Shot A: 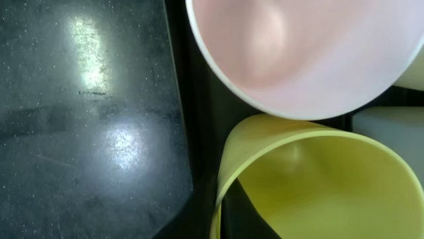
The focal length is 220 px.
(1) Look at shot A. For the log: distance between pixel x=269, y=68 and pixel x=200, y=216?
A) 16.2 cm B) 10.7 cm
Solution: B) 10.7 cm
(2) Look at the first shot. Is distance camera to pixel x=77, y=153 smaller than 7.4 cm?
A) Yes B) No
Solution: B) No
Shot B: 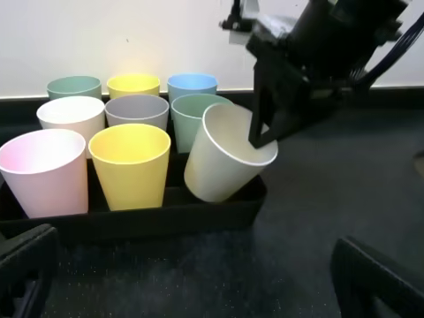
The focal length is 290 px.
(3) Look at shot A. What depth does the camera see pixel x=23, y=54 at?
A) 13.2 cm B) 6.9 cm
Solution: A) 13.2 cm
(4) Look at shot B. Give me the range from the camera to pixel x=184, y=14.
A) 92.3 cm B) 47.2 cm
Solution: B) 47.2 cm
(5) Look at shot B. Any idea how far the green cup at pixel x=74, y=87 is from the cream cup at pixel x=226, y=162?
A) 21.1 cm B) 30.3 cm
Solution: B) 30.3 cm
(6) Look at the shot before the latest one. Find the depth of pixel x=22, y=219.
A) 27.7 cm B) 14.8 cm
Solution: B) 14.8 cm
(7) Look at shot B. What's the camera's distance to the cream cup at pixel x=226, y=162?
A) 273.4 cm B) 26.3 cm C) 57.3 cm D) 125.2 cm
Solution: B) 26.3 cm
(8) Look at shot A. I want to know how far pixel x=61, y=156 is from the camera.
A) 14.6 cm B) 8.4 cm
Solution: A) 14.6 cm
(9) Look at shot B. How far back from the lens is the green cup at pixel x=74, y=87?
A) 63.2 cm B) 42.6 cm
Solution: B) 42.6 cm
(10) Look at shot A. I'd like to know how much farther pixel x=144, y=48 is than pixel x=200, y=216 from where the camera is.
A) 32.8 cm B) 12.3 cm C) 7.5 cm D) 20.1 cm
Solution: C) 7.5 cm
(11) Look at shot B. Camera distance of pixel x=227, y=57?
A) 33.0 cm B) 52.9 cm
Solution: B) 52.9 cm
